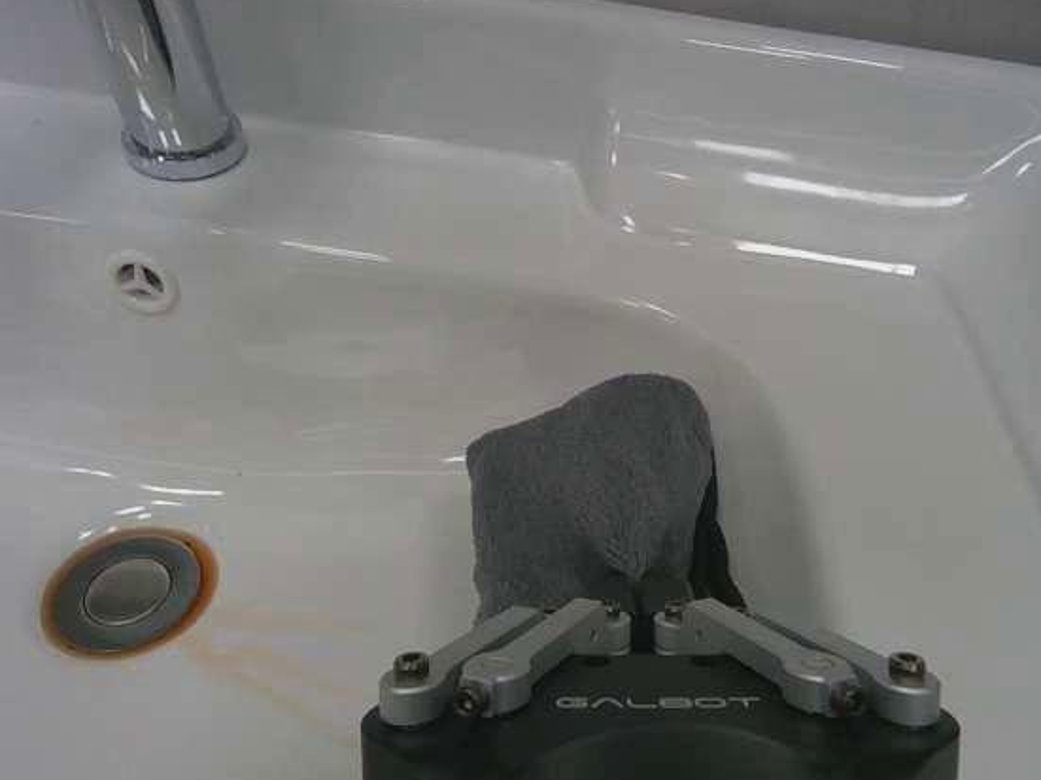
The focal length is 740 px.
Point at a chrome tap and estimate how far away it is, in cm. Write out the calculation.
Position in the image: (153, 67)
Endpoints: (111, 79), (207, 44)
Apparent size = sqrt((207 - 111)^2 + (79 - 44)^2) = 102 px
Physical size: about 4.1 cm
Depth = focal length * physical size / apparent size = 740 * 4.1 / 102 = 29.7 cm
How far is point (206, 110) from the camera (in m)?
0.312
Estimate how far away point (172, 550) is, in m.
0.330
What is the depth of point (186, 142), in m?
0.316
